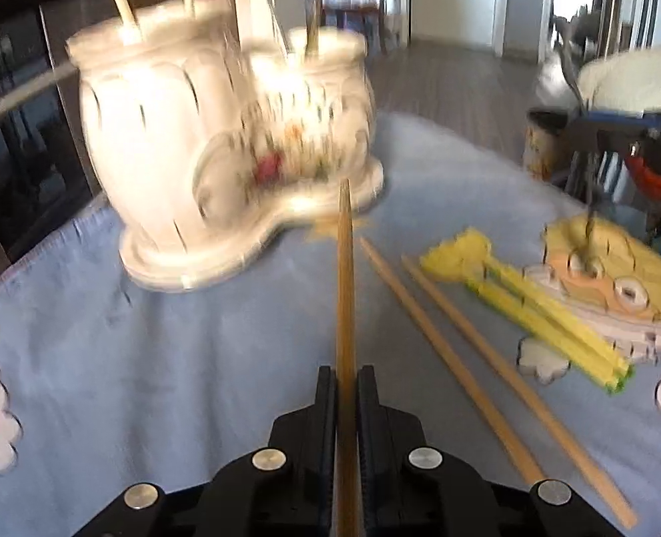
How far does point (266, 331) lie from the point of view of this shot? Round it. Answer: 21 cm
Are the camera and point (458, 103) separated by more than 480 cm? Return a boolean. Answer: false
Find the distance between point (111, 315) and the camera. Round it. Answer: 21 cm
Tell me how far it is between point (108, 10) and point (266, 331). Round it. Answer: 64 cm
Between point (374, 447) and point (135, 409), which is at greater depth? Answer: point (135, 409)
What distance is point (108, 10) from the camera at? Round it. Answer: 50 cm
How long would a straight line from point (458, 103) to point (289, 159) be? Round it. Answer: 207 cm
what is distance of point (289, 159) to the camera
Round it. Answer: 22 cm
